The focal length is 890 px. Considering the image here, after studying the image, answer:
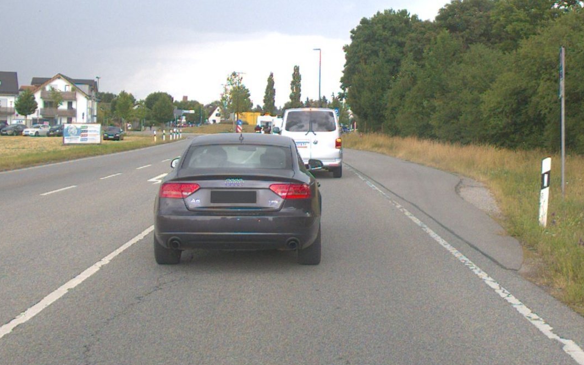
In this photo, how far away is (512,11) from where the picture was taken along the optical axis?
62.1 meters

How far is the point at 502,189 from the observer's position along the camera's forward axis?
21.3m

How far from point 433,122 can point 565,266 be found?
47.2m

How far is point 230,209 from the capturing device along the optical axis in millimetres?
8883

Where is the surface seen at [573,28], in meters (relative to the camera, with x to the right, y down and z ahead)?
(13.01, -6.77, 40.18)

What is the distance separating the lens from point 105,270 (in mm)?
9488

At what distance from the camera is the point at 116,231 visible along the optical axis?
1276 cm

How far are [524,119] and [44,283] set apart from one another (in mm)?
38171

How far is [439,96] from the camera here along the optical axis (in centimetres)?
5722

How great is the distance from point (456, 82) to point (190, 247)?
1923 inches

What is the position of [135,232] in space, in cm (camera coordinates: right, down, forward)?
(-220, 66, 1262)

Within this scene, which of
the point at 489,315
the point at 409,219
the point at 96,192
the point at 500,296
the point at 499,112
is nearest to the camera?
the point at 489,315

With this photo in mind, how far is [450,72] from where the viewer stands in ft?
190

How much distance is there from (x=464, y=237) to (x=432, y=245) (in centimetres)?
105

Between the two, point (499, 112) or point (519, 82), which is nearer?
point (519, 82)

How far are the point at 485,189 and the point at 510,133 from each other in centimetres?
2500

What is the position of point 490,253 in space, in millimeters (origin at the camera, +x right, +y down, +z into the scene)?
(2412, 816, 10762)

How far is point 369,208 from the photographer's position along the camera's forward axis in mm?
16256

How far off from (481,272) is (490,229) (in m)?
4.08

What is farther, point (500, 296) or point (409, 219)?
point (409, 219)

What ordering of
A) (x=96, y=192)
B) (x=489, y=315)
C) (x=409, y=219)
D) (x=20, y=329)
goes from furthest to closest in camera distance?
(x=96, y=192)
(x=409, y=219)
(x=489, y=315)
(x=20, y=329)

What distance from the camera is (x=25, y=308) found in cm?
750

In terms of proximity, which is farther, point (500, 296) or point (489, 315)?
point (500, 296)
